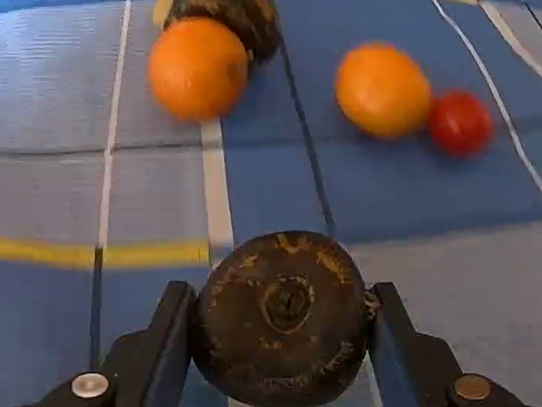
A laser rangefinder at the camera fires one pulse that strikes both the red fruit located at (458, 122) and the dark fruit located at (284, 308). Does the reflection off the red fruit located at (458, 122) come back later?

yes

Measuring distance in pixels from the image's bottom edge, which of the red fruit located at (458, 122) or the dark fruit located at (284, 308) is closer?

the dark fruit

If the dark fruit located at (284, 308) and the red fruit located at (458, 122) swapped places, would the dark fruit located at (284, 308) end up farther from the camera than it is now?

yes

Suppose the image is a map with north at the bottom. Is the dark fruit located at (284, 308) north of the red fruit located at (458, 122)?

yes

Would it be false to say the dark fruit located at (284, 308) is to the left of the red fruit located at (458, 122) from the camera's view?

no

